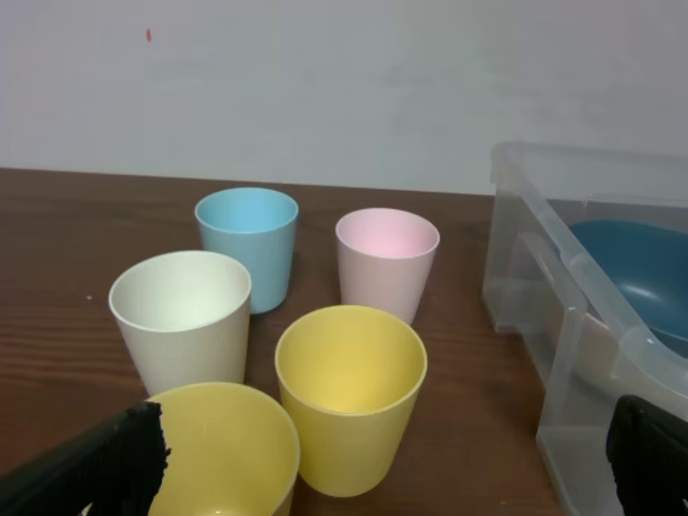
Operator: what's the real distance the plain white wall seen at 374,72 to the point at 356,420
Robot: 43.5 centimeters.
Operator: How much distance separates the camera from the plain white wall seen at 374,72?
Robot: 53.2 centimeters.
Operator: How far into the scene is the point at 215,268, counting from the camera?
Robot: 29.5 centimeters.
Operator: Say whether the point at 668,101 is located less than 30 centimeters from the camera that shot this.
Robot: No.
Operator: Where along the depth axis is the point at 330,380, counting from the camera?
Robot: 27.8 centimeters.
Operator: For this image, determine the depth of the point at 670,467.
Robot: 6.5 centimeters.
